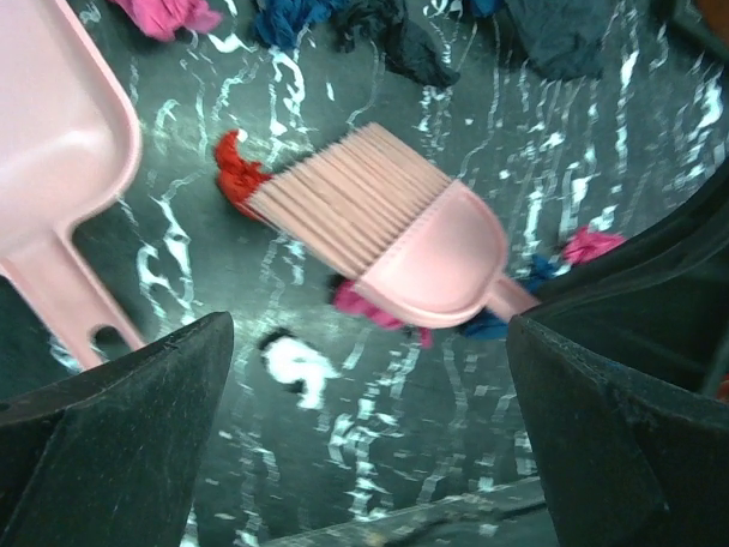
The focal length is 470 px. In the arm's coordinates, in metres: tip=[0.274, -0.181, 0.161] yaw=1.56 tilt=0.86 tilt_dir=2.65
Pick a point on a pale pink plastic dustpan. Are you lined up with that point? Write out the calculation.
Pale pink plastic dustpan: pixel (70, 138)
Going straight down, the gripper lands at: (254, 269)
Error right in the image ~ -0.088 m
Error up in the image ~ 0.068 m
Image right, in the arm's axes = (cos(yaw), sin(yaw)) = (cos(1.56), sin(1.56)) = (0.011, 1.000)
Image up, in the arm's axes = (-sin(yaw), cos(yaw)) = (-1.000, 0.011)
Move = error right * image right + error up * image up = -0.088 * (0.011, 1.000) + 0.068 * (-1.000, 0.011) = (-0.069, -0.087) m
New position = tip + move = (0.274, -0.181) + (-0.069, -0.087) = (0.205, -0.268) m
Length of the move = sqrt((-0.069)**2 + (-0.087)**2) = 0.111 m
Lined up (within 0.02 m)? 0.111 >= 0.02, so no
